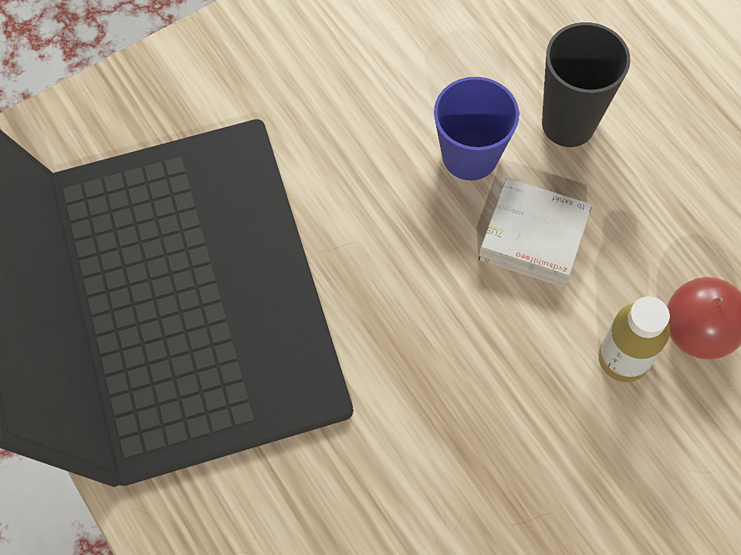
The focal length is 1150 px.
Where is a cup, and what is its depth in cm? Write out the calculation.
Pixel: (475, 125)
Endpoints: (448, 170), (493, 80)
Apparent size = sqrt((493 - 448)^2 + (170 - 80)^2) = 101 px
Actual size: about 9.1 cm
Depth = focal length * actual size / apparent size = 1150 * 9.1 / 101 = 103.6 cm
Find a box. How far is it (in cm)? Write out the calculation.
Pixel: (535, 232)
Endpoints: (492, 218), (579, 246)
Apparent size = sqrt((579 - 492)^2 + (246 - 218)^2) = 91 px
Actual size: about 8.0 cm
Depth = focal length * actual size / apparent size = 1150 * 8.0 / 91 = 101.1 cm
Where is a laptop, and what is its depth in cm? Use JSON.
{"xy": [157, 309], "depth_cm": 99.9}
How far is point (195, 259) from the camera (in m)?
1.016
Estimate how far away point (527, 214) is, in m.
1.015
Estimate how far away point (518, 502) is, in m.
0.942
